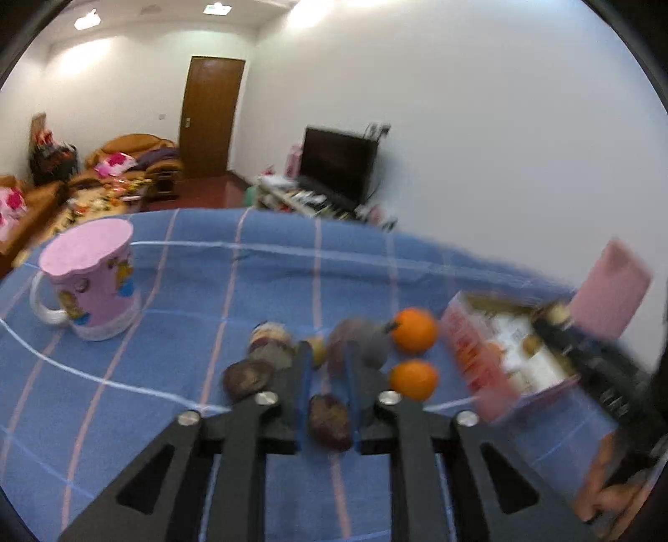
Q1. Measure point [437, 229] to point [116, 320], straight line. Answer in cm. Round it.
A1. around 142 cm

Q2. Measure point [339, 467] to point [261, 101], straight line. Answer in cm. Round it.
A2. around 369 cm

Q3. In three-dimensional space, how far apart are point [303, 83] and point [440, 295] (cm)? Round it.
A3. around 261 cm

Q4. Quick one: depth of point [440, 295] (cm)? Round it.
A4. around 30 cm

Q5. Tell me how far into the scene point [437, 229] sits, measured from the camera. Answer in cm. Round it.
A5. around 129 cm

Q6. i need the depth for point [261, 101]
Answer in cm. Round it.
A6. around 266 cm

